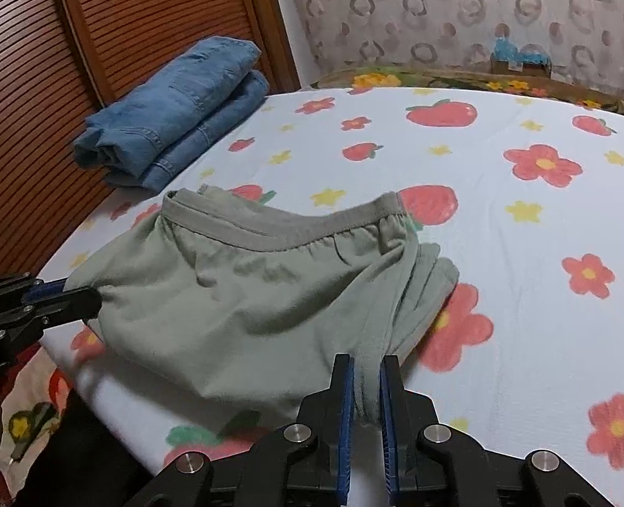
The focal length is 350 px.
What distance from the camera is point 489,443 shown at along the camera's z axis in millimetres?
120

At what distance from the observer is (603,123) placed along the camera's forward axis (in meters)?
0.274

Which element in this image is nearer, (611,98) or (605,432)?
(605,432)

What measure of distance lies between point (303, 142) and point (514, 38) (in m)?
1.880

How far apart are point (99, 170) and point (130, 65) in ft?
1.027

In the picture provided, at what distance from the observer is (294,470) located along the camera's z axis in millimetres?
66

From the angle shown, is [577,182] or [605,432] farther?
[577,182]

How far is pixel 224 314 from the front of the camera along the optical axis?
0.529ft

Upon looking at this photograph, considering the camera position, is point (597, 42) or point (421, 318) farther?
point (597, 42)

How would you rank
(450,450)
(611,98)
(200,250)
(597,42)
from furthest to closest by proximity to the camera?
1. (597,42)
2. (611,98)
3. (200,250)
4. (450,450)

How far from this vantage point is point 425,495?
0.058 m

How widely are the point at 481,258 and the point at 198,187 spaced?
0.290 metres

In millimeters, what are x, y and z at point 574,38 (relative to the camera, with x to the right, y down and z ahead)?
(1319, -1203, 1237)

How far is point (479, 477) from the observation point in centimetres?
5.3

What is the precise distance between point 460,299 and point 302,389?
0.326ft

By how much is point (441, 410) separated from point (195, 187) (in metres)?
0.323

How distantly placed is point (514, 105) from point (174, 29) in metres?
1.053

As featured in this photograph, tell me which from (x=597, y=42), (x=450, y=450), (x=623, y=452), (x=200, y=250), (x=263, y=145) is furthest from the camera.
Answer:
(x=597, y=42)

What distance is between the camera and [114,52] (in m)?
0.769

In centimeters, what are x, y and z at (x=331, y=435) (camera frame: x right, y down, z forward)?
(0.4, 4.3, 7.6)

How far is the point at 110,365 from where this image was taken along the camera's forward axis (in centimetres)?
21.5

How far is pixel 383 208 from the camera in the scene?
0.195 metres

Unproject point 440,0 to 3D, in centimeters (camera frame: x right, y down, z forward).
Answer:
(64.7, -144.6, 152.0)
